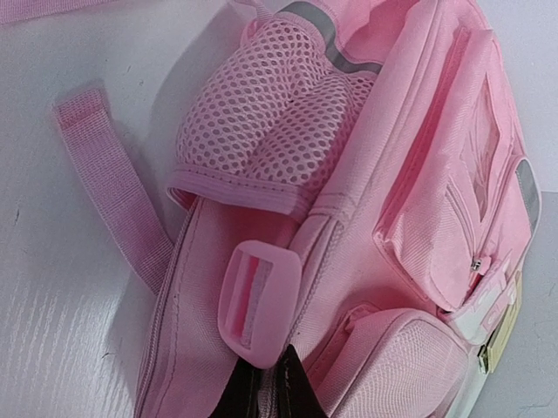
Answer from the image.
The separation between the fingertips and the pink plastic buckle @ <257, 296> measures 3 centimetres.
